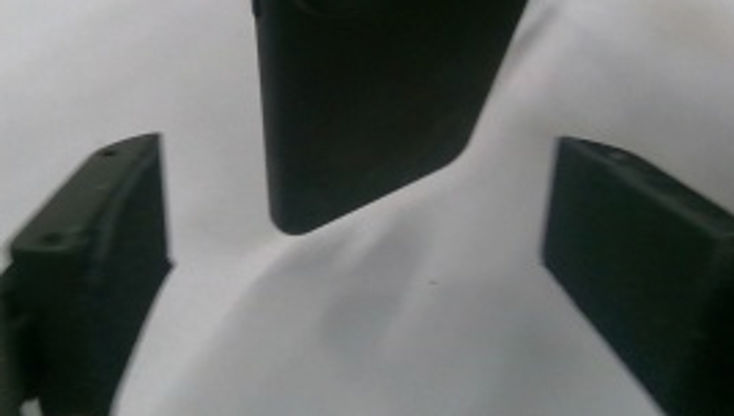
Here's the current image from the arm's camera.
**Question:** the depth at point [239, 376]? Tell me briefly.
**Answer:** Point [239, 376] sits about 7.7 inches away.

**Question:** point [72, 78] or point [546, 102] nearer to camera
Tell me briefly.
**Answer:** Point [72, 78] is closest.

**Question:** how far is it point [176, 17] to point [546, 102]
Tell me briefly.
**Answer:** approx 7.5 inches

**Question:** hey which is further back, point [176, 17] or point [97, 250]
Tell me briefly.
**Answer:** That's point [176, 17].

